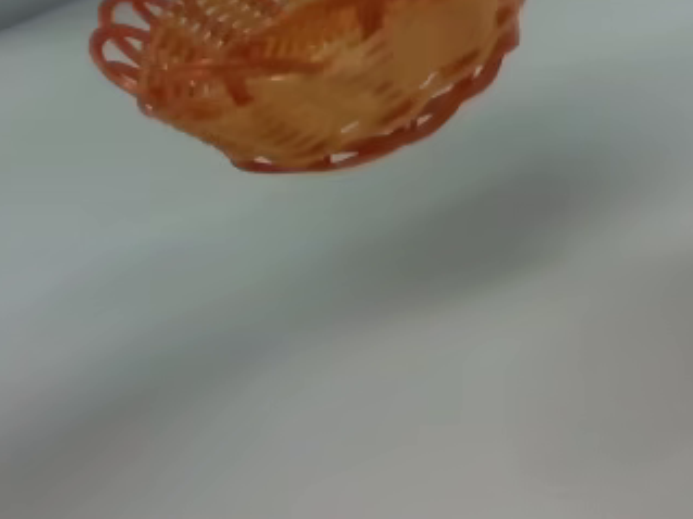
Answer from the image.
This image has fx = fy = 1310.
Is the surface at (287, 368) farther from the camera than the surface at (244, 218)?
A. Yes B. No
B
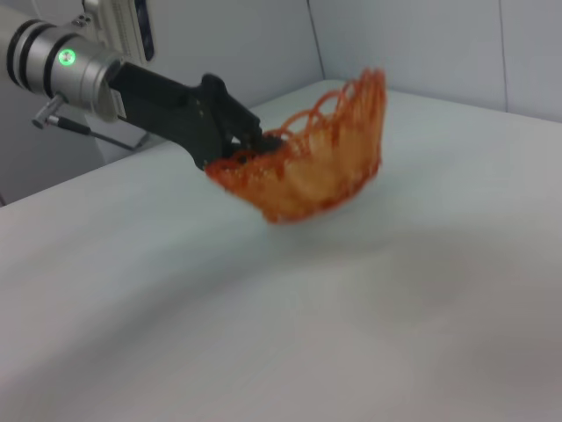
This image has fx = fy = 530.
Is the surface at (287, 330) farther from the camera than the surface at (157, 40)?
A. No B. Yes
A
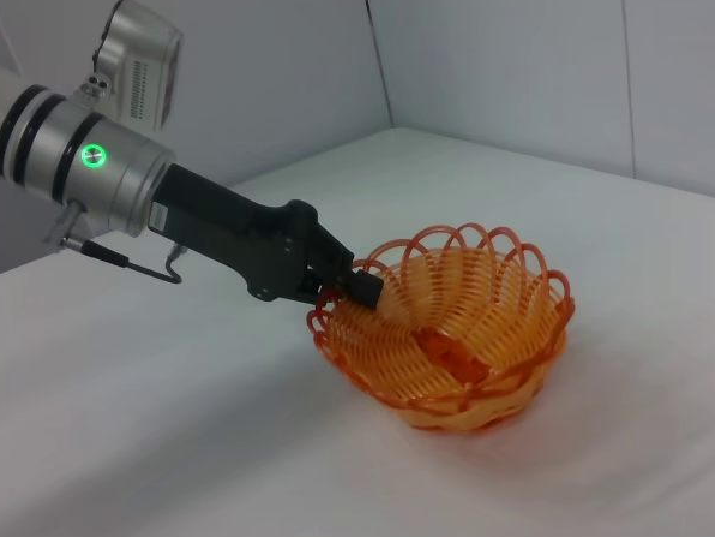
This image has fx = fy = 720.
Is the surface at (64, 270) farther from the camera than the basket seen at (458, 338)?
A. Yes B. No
A
